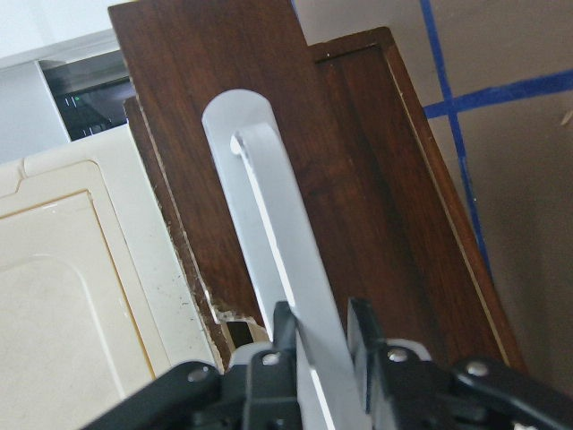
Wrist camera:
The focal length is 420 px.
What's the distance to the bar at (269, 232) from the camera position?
140mm.
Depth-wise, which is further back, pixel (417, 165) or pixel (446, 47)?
Pixel (417, 165).
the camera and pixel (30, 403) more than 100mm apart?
Yes.
